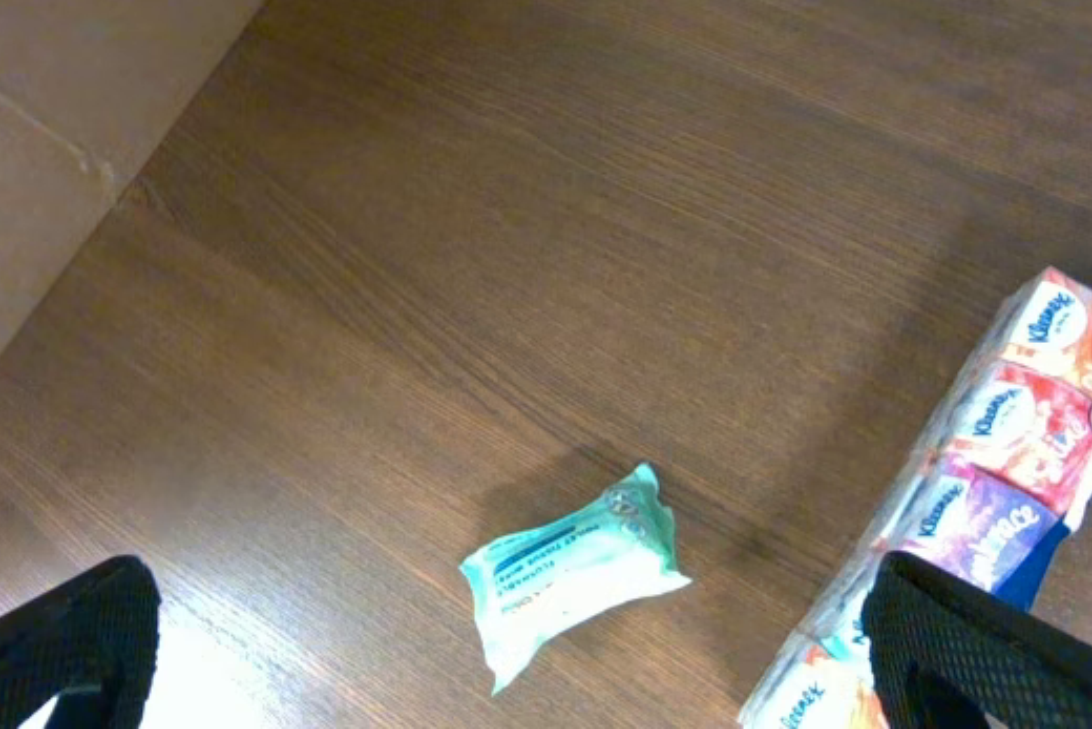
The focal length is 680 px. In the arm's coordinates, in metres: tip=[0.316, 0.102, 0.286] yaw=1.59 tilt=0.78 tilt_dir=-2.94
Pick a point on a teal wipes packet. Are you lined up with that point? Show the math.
Teal wipes packet: pixel (570, 568)
Spot straight below the gripper: (626, 577)
Offset right in the picture ≈ -0.028 m
Offset up in the picture ≈ 0.005 m
Picture right, in the arm's axes = (cos(yaw), sin(yaw)) = (cos(1.59), sin(1.59)) = (-0.019, 1.000)
Picture up, in the arm's axes = (-sin(yaw), cos(yaw)) = (-1.000, -0.019)
Move = offset right × picture right + offset up × picture up = -0.028 × (-0.019, 1.000) + 0.005 × (-1.000, -0.019) = (-0.004, -0.028) m
Goal = tip + move = (0.316, 0.102) + (-0.004, -0.028) = (0.312, 0.074) m
Length of the move = √((-0.004)² + (-0.028)²) = 0.028 m
Lined up (within 0.02 m)? 0.028 ≥ 0.02, so no
